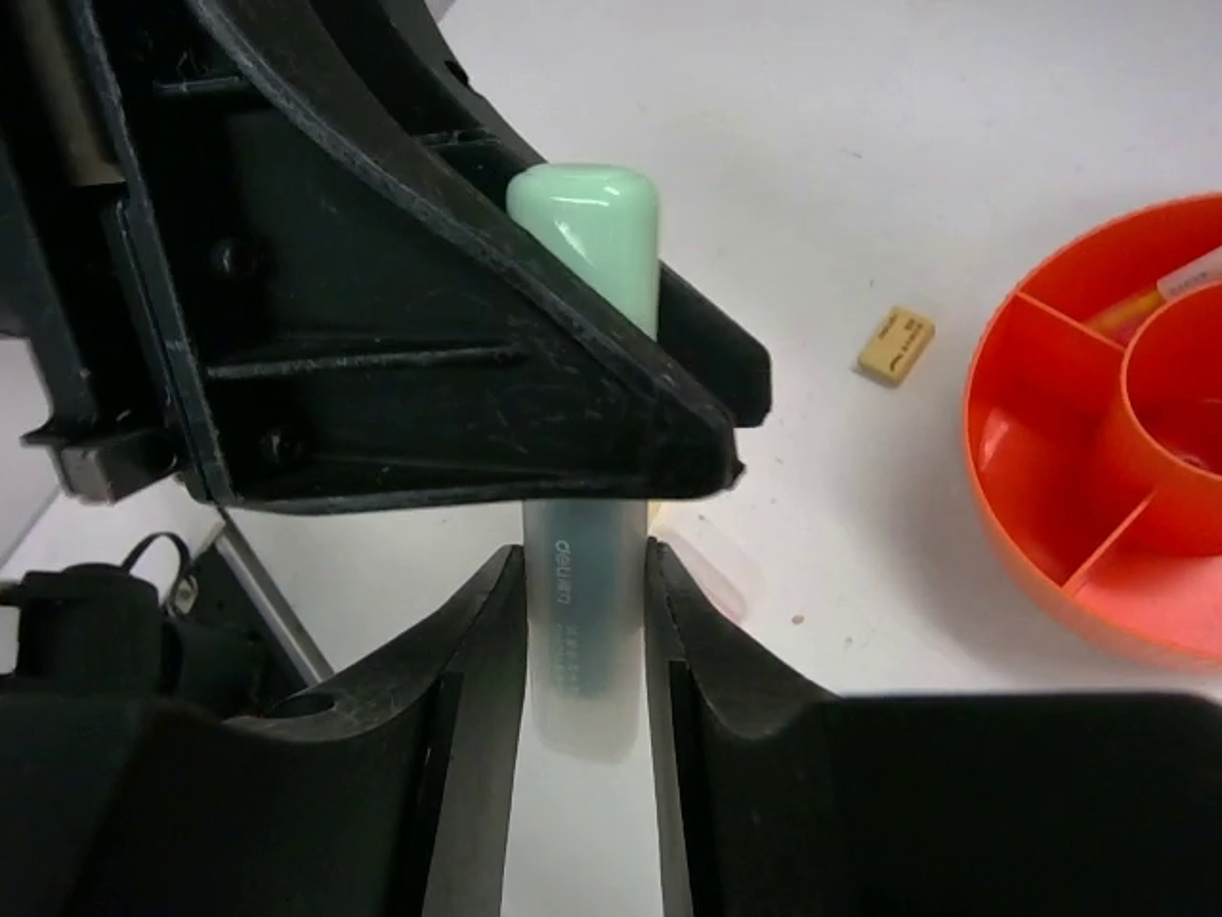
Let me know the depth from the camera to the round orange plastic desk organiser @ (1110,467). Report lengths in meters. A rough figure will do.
0.24 meters.
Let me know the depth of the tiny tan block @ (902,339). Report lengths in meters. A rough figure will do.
0.35 meters.
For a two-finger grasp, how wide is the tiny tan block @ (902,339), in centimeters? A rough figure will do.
2 centimeters.
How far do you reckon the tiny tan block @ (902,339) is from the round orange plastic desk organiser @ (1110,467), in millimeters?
128 millimeters.
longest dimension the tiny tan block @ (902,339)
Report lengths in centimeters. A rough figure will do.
4 centimeters.
